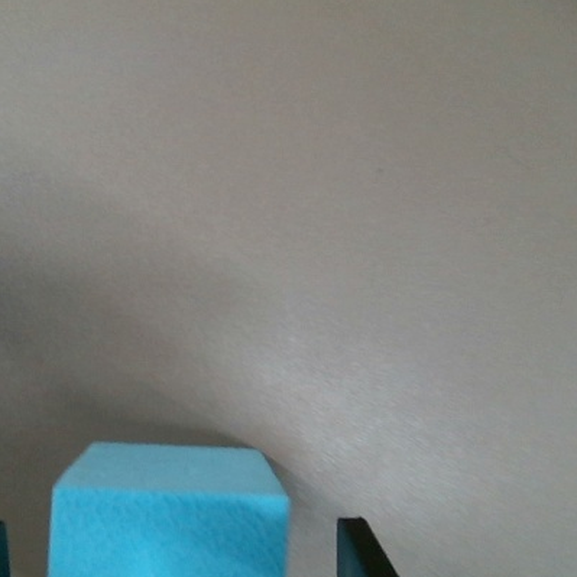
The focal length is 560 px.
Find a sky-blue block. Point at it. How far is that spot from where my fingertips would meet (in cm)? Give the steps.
Where the fingertips would meet: at (173, 527), depth ≈ 16.4 cm
Sky-blue block: at (169, 541), depth ≈ 13.7 cm
Forward = object depth − fingertip depth = 13.7 − 16.4 = -2.7 cm
Right of the fingertips ≈ 0.1 cm
Down from the fingertips ≈ -0.6 cm
Distance = √(forward² + right² + down²) = √((-2.7)² + 0.1² + (-0.6)²) = 2.8 cm
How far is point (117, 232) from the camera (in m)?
0.200
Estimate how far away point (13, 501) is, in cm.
19.4
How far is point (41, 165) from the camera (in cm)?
19.9
